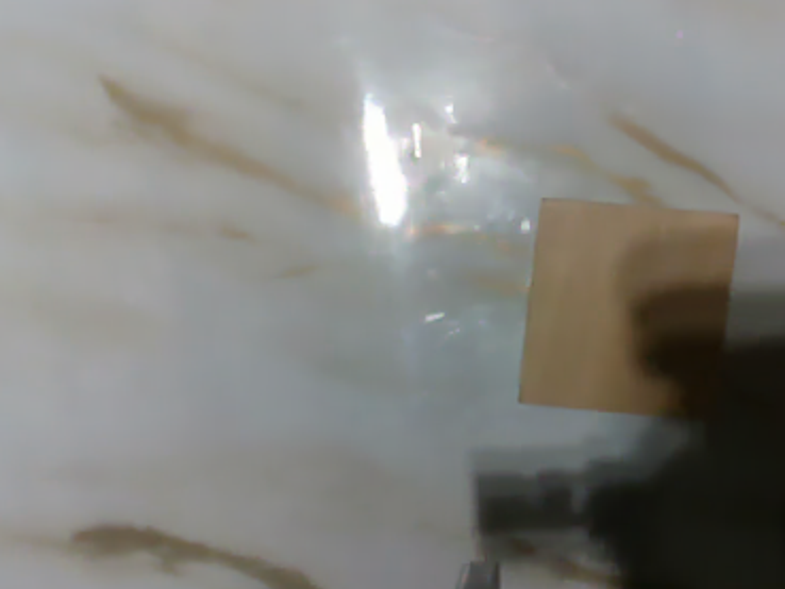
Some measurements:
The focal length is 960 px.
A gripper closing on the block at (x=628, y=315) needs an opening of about 2.2 in.
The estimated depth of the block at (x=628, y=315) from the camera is 10.8 in.
